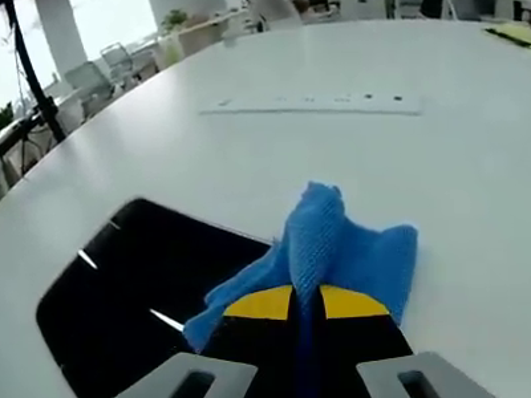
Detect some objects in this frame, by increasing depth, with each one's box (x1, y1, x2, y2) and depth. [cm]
1. white power strip: [200, 93, 422, 115]; 29.7 cm
2. office chair: [65, 61, 113, 118]; 230.6 cm
3. office chair: [100, 44, 134, 89]; 307.1 cm
4. green potted plant: [162, 9, 189, 34]; 339.1 cm

